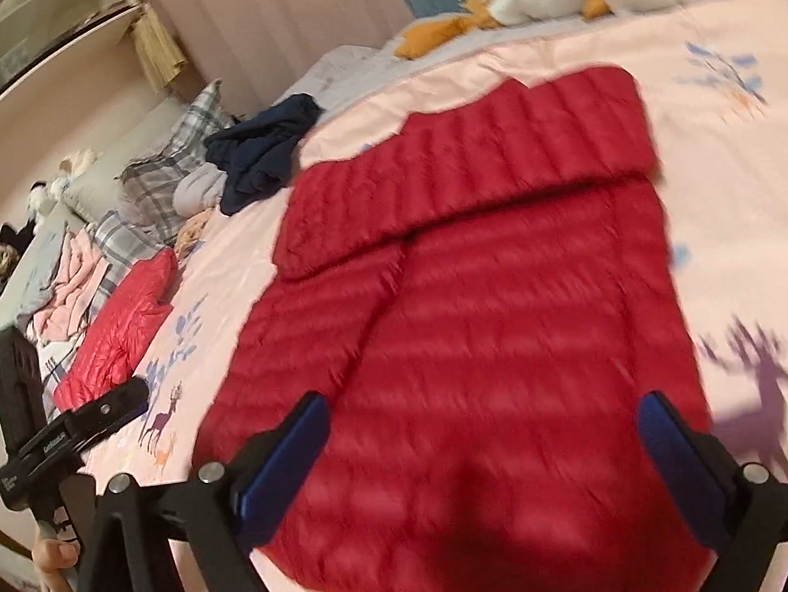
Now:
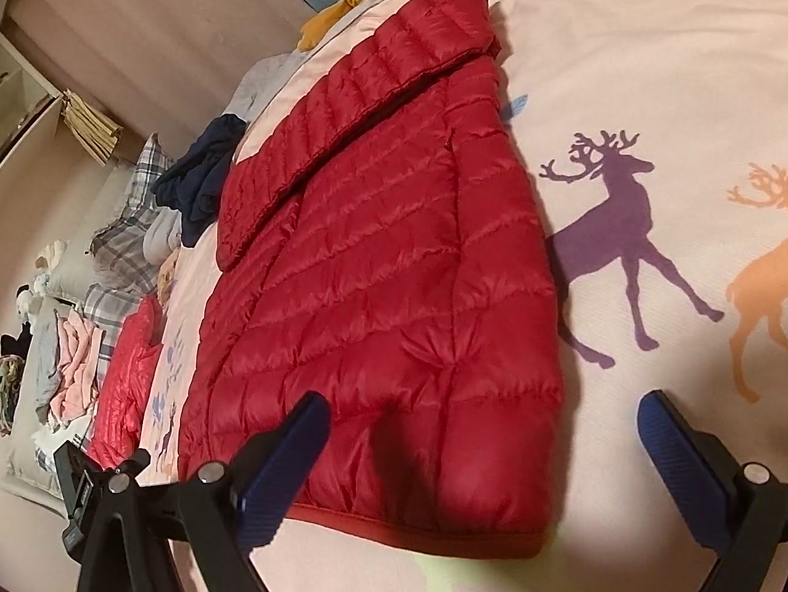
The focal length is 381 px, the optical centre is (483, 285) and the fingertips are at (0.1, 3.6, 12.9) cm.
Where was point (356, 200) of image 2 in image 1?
[502, 299]
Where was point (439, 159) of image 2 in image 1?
[610, 298]
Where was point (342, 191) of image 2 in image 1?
[480, 276]
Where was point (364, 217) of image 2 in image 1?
[516, 327]
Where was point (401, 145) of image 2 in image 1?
[562, 258]
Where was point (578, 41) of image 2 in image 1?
[737, 204]
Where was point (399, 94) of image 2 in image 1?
[556, 188]
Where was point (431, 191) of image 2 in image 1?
[603, 335]
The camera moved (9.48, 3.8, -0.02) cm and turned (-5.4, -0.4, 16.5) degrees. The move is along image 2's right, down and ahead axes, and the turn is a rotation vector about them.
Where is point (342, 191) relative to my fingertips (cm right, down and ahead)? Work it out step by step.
Same point in image 1: (480, 276)
Lens distortion: too large to triangulate
Estimated depth ≈ 25.0 cm
Right of the camera ≈ -9.9 cm
Down from the camera ≈ -6.7 cm
From the fingertips = (right, down, depth) - fingertips = (-9.9, -6.7, 25.0) - (0.1, 3.6, 12.9) = (-10.0, -10.3, 12.1) cm
If I closed now, would that point be between the fingertips? no
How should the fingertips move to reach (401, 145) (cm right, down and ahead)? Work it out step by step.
Same point in image 1: (562, 258)
Lens distortion: small
Corrected for the turn = (562, 258) rotated by (5.4, 0.4, -16.5) degrees = (550, 200)
Parallax in x = 550 - 401 = 149 px
Pixels from centre = 550 - 483 = 67 px
Depth = (focal length * move right - pixels from centre * move ahead) / parallax = (381 * 9.48 - 67 * (-0.02)) / 149 = (3611.88 - (-1.34)) / 149 = 3613.22 / 149 = 24.2 cm
Right of the camera ≈ -5.5 cm
Down from the camera ≈ -9.5 cm
From the fingertips = (right, down, depth) - fingertips = (-5.5, -9.5, 24.2) - (0.1, 3.6, 12.9) = (-5.6, -13.1, 11.3) cm
If I closed now, would that point be between the fingertips? no
